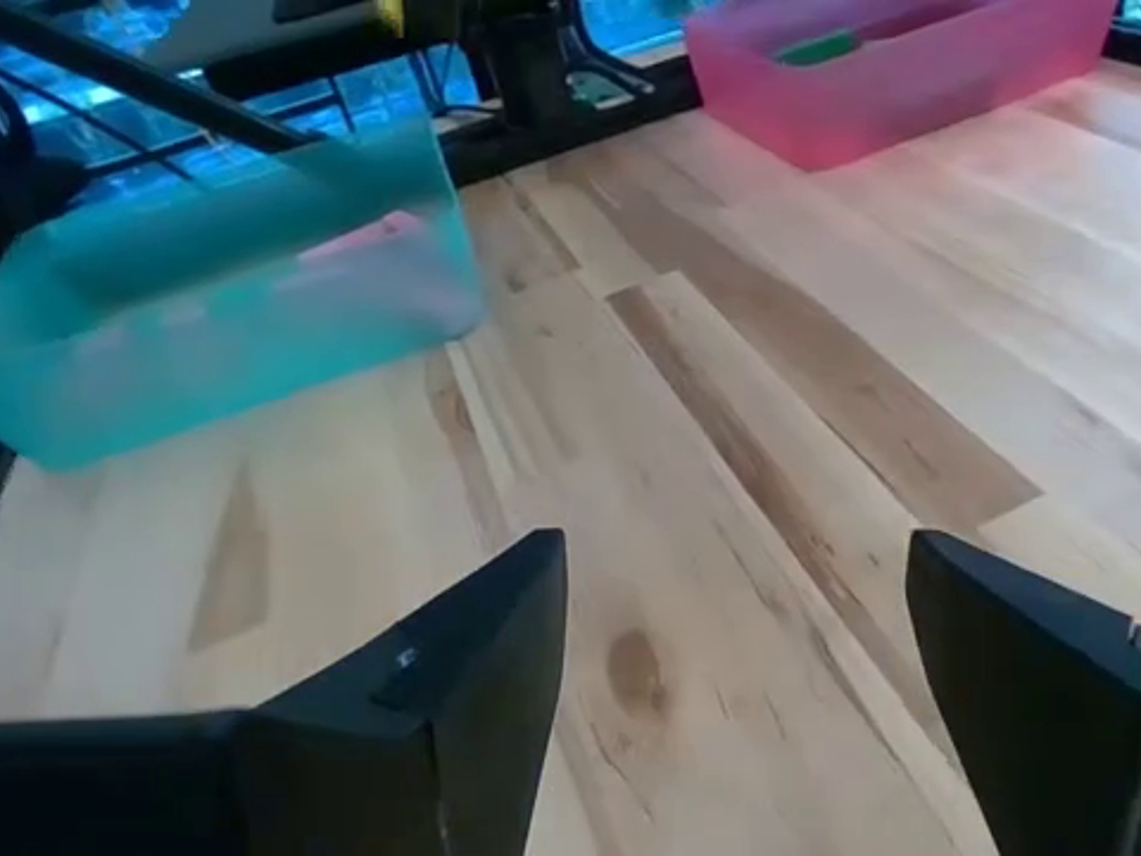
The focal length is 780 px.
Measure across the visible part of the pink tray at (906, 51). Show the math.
Physical size ≈ 24.1 cm
Edge pixels: (700, 85), (1051, 85)
Apparent size = 1051 − 700 = 351 px
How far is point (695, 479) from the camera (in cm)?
30.3
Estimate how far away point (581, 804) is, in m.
0.215
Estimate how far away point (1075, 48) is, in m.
0.509
